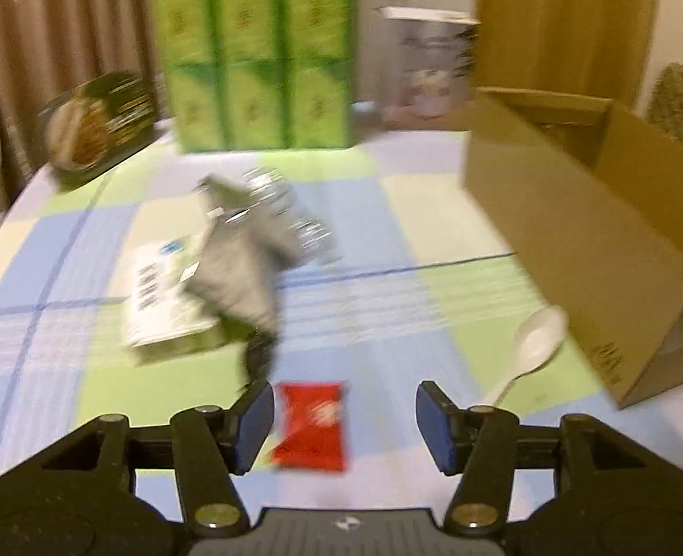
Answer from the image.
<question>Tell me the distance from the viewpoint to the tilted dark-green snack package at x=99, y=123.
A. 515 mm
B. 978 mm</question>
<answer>A. 515 mm</answer>
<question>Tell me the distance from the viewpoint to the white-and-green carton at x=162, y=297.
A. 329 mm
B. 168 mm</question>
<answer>A. 329 mm</answer>
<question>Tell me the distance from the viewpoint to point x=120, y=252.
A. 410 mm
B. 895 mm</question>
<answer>A. 410 mm</answer>
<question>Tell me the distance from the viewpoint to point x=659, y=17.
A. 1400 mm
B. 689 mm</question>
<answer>B. 689 mm</answer>
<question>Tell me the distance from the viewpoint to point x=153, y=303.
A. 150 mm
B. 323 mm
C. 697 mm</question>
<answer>B. 323 mm</answer>
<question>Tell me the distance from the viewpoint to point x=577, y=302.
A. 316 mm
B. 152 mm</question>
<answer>A. 316 mm</answer>
